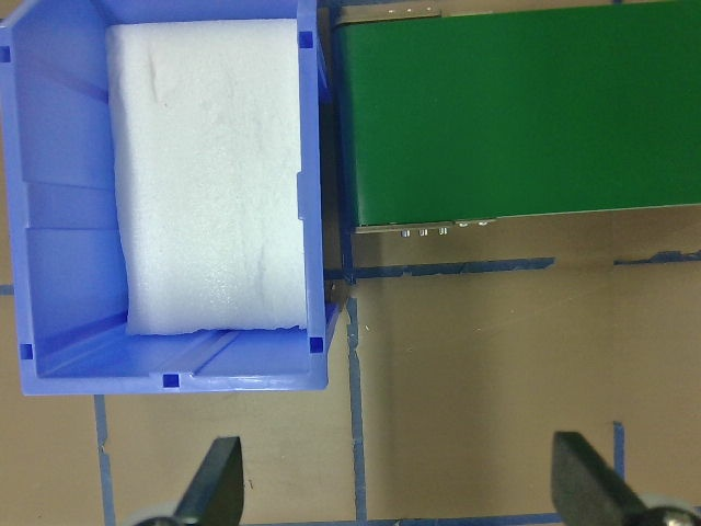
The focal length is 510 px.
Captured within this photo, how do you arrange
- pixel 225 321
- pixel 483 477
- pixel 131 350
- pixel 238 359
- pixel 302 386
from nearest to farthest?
pixel 302 386 < pixel 238 359 < pixel 131 350 < pixel 225 321 < pixel 483 477

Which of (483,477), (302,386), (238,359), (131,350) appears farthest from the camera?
(483,477)

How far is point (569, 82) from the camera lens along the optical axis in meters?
0.374

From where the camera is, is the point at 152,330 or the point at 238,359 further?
the point at 152,330

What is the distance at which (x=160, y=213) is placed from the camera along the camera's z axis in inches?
16.85

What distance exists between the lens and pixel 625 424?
45.8cm

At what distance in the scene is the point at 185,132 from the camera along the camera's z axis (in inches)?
16.70

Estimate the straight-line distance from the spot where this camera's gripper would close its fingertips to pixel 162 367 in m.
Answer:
0.238

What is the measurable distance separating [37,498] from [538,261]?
0.512m

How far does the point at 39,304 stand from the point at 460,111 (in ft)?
1.074

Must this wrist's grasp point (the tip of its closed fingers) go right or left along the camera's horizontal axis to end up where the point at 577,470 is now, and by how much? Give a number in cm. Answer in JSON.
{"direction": "right", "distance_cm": 4.4}

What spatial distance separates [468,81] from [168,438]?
40.3 centimetres

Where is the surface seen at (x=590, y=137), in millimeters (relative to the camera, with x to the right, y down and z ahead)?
(175, -93, 376)

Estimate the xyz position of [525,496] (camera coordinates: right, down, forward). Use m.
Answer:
(0.156, 0.216, 0.466)

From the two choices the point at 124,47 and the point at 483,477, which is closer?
the point at 124,47

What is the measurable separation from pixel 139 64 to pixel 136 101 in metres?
0.031

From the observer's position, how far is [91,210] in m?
0.400

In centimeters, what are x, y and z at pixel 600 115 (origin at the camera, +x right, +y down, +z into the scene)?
(18.2, -10.9, 37.5)

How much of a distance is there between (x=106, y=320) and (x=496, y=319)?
0.331 metres

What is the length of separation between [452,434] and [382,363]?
0.302 ft

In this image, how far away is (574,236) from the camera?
0.441m

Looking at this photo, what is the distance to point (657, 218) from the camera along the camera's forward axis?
440 millimetres

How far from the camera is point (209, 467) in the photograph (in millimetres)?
127

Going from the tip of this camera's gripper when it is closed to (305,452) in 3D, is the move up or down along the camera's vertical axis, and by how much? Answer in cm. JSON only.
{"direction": "down", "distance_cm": 11.6}

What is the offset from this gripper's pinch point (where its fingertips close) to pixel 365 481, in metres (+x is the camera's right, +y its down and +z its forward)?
(-0.003, 0.144, 0.306)

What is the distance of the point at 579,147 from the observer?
37.7 cm

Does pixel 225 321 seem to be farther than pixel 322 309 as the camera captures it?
Yes
